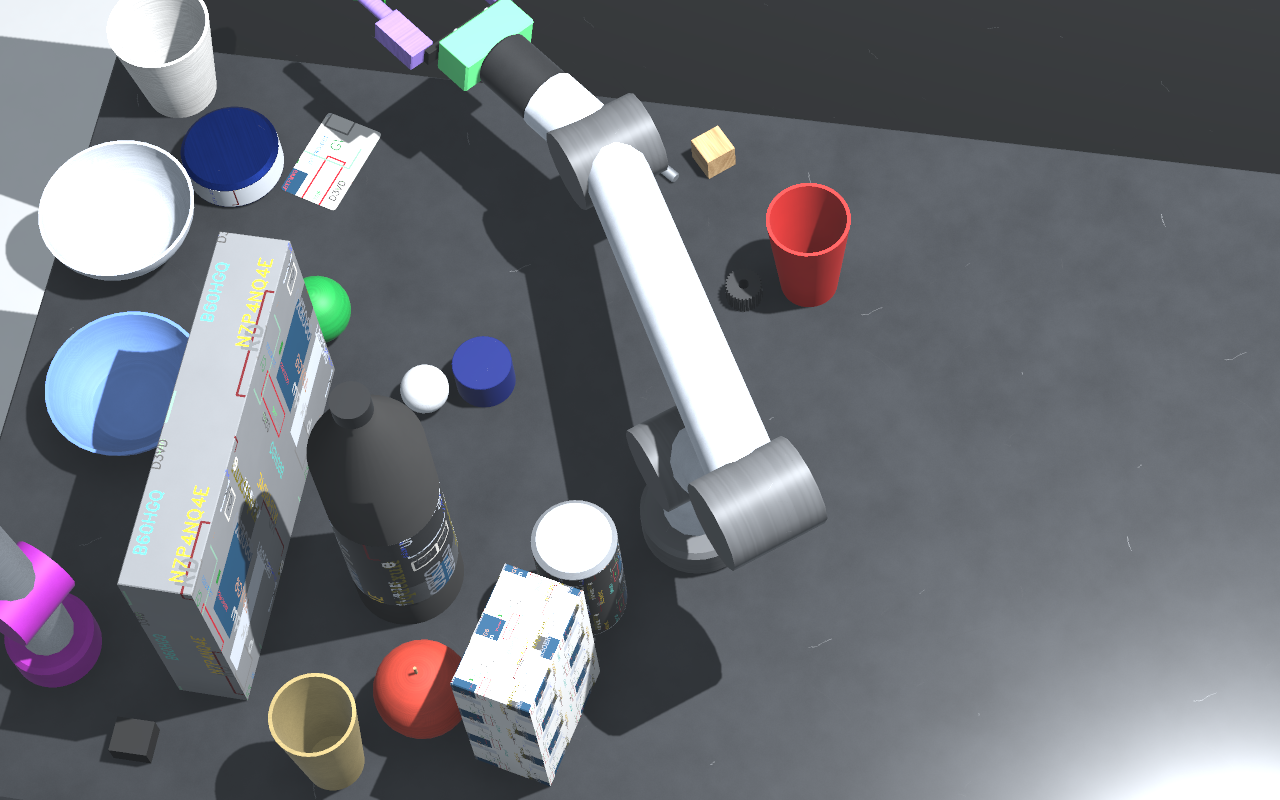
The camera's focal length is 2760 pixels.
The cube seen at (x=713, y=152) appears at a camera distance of 2.34 metres.
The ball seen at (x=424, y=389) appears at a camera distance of 2.25 metres.
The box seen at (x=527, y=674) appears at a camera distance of 1.99 metres.
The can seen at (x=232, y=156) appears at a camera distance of 2.36 metres.
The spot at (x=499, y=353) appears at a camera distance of 2.26 metres.
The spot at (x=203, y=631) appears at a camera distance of 2.05 metres.
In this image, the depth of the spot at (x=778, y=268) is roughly 2.26 metres.
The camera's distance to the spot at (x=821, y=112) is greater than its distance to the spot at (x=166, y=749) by 0.45 metres.
